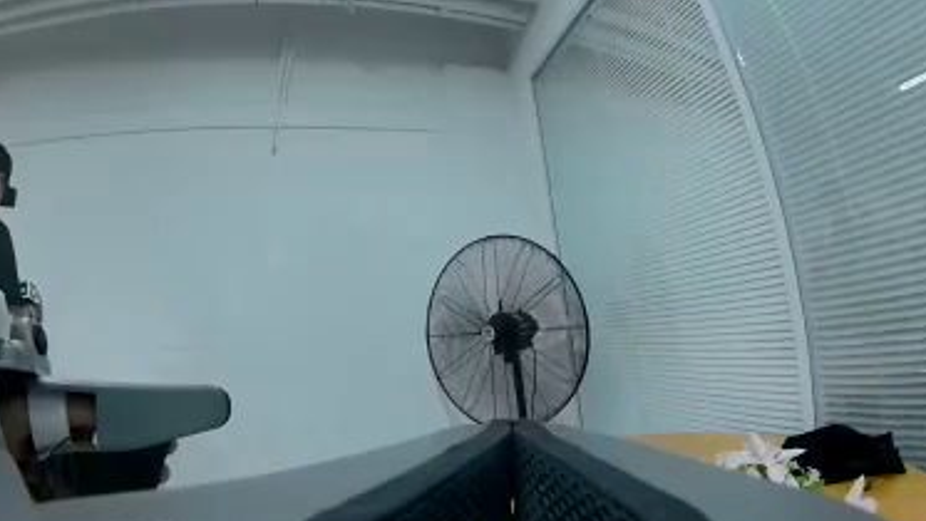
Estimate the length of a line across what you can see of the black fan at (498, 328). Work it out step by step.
Actual span ≈ 63.2 cm
Edge pixels: (428, 328), (587, 328)
Apparent span = 587 − 428 = 159 px
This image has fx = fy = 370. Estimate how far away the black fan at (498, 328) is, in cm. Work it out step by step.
Depth = focal length × actual span / apparent span = 370 × 63.2 / 159 = 147.1 cm
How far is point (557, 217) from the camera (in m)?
1.858
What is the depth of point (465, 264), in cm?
152.9
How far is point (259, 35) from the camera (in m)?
1.885
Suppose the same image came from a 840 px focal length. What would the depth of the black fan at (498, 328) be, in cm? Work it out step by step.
Depth = focal length × actual span / apparent span = 840 × 63.2 / 159 = 333.9 cm
